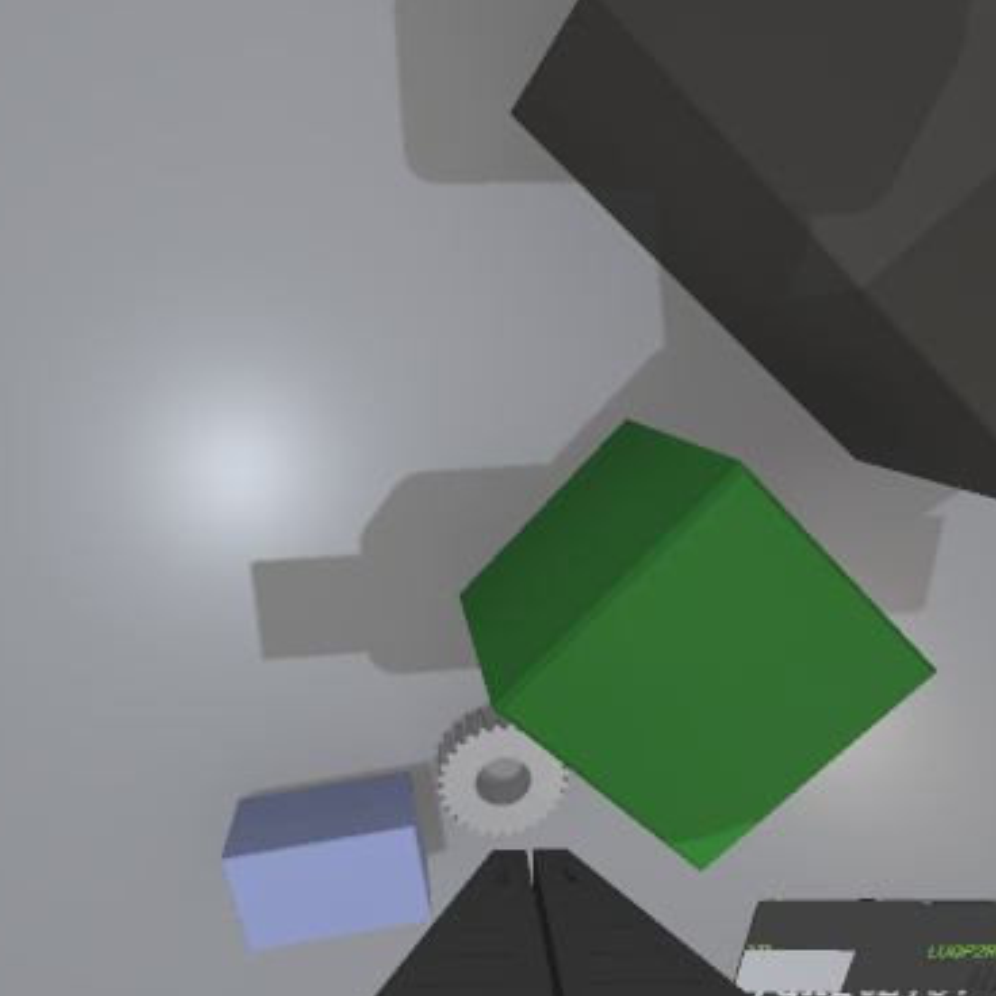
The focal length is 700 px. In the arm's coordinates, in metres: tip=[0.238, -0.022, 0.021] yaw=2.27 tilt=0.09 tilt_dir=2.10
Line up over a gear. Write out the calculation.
Gear: pixel (496, 797)
Going straight down, the gripper lands at: (473, 666)
Offset right in the image: about 0.004 m
Offset up in the image: about -0.032 m
Image right, in the arm's axes = (cos(yaw), sin(yaw)) = (cos(2.27), sin(2.27)) = (-0.644, 0.765)
Image up, in the arm's axes = (-sin(yaw), cos(yaw)) = (-0.765, -0.644)
Move = offset right * image right + offset up * image up = 0.004 * (-0.644, 0.765) + (-0.032) * (-0.765, -0.644) = (0.022, 0.024) m
New position = tip + move = (0.238, -0.022) + (0.022, 0.024) = (0.260, 0.002) m
Length of the move = sqrt(0.022^2 + 0.024^2) = 0.033 m
Lined up before moving (within 0.02 m)? 0.033 >= 0.02, so no
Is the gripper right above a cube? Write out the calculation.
Cube: pixel (683, 640)
Going straight down, the gripper lands at: (473, 666)
Offset right in the image: about 0.025 m
Offset up in the image: about 0.028 m
Image right, in the arm's axes = (cos(yaw), sin(yaw)) = (cos(2.27), sin(2.27)) = (-0.644, 0.765)
Image up, in the arm's axes = (-sin(yaw), cos(yaw)) = (-0.765, -0.644)
Move = offset right * image right + offset up * image up = 0.025 * (-0.644, 0.765) + 0.028 * (-0.765, -0.644) = (-0.038, 0.001) m
New position = tip + move = (0.238, -0.022) + (-0.038, 0.001) = (0.200, -0.021) m
Length of the move = sqrt((-0.038)^2 + 0.001^2) = 0.038 m
Lined up (within 0.02 m)? 0.038 >= 0.02, so no
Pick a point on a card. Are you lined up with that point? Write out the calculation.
Card: pixel (883, 964)
Going straight down, the gripper lands at: (473, 666)
Offset right in the image: about 0.118 m
Offset up in the image: about -0.104 m
Image right, in the arm's axes = (cos(yaw), sin(yaw)) = (cos(2.27), sin(2.27)) = (-0.644, 0.765)
Image up, in the arm's axes = (-sin(yaw), cos(yaw)) = (-0.765, -0.644)
Move = offset right * image right + offset up * image up = 0.118 * (-0.644, 0.765) + (-0.104) * (-0.765, -0.644) = (0.004, 0.157) m
New position = tip + move = (0.238, -0.022) + (0.004, 0.157) = (0.242, 0.135) m
Length of the move = sqrt(0.004^2 + 0.157^2) = 0.157 m
Lined up (within 0.02 m)? 0.157 >= 0.02, so no
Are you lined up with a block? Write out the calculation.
Block: pixel (328, 862)
Going straight down, the gripper lands at: (473, 666)
Offset right in the image: about -0.035 m
Offset up in the image: about -0.034 m
Image right, in the arm's axes = (cos(yaw), sin(yaw)) = (cos(2.27), sin(2.27)) = (-0.644, 0.765)
Image up, in the arm's axes = (-sin(yaw), cos(yaw)) = (-0.765, -0.644)
Move = offset right * image right + offset up * image up = -0.035 * (-0.644, 0.765) + (-0.034) * (-0.765, -0.644) = (0.049, -0.005) m
New position = tip + move = (0.238, -0.022) + (0.049, -0.005) = (0.287, -0.027) m
Length of the move = sqrt(0.049^2 + (-0.005)^2) = 0.049 m
Lined up (within 0.02 m)? 0.049 >= 0.02, so no
